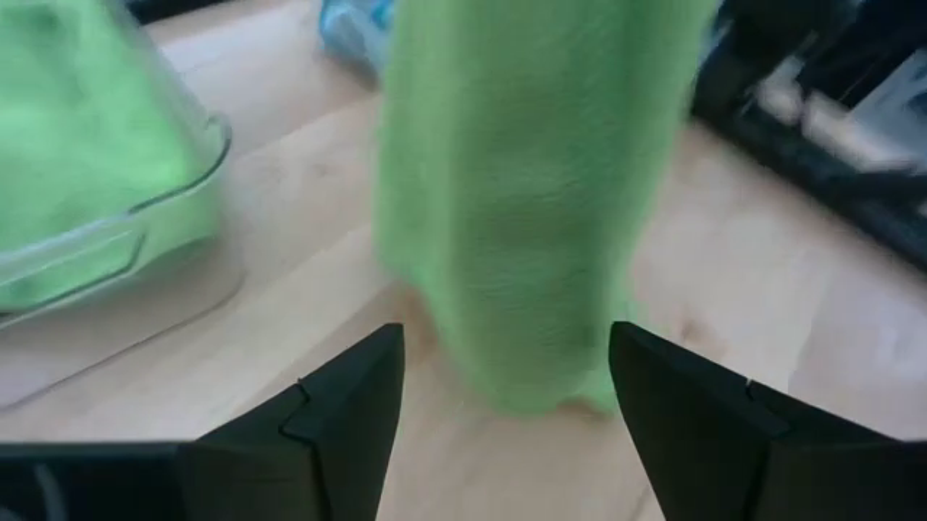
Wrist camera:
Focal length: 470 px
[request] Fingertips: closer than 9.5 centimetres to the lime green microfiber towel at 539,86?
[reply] yes
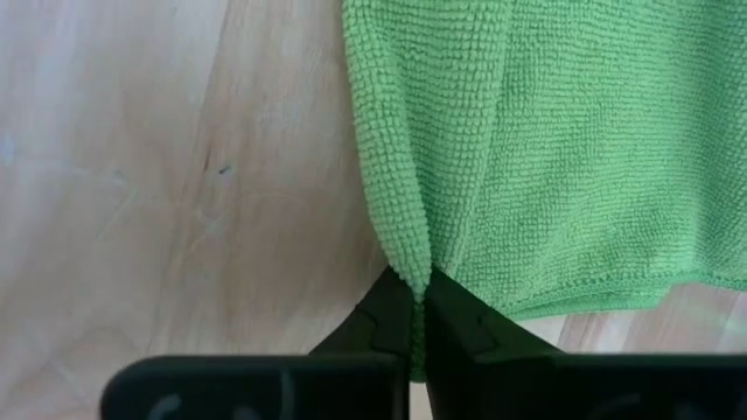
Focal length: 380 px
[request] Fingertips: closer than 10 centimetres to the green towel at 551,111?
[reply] yes
